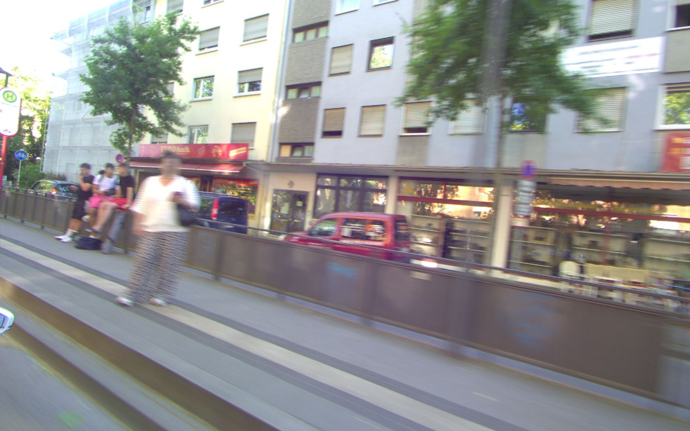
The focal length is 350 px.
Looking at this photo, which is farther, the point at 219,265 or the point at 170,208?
the point at 219,265

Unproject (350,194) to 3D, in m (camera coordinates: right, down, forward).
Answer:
(0.23, -1.61, 19.14)

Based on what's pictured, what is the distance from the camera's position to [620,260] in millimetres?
11003

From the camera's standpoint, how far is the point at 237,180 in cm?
1912

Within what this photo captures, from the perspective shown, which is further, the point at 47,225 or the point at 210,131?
the point at 210,131

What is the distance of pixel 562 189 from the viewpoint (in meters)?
12.2

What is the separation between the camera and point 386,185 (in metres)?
14.8

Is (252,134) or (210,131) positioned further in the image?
(210,131)

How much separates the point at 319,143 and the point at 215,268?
37.5 feet

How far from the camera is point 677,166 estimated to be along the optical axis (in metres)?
8.89

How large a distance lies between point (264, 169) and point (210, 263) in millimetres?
12118

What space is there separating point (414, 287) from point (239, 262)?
9.61 feet

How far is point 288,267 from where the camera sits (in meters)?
5.11

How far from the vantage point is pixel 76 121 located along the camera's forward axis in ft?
89.2

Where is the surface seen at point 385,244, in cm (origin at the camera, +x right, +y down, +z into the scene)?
(100, 46, 905)

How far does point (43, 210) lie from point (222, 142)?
36.9ft

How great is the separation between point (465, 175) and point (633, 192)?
513 cm

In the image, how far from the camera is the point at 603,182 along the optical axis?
956cm

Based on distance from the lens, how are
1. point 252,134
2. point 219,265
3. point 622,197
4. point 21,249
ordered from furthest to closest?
1. point 252,134
2. point 622,197
3. point 21,249
4. point 219,265

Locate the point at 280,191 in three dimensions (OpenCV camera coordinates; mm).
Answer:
(-3390, -1628, 18067)

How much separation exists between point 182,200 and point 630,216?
12.1m

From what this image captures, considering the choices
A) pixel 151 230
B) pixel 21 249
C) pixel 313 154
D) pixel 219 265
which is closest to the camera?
pixel 151 230

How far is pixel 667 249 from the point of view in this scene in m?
10.4
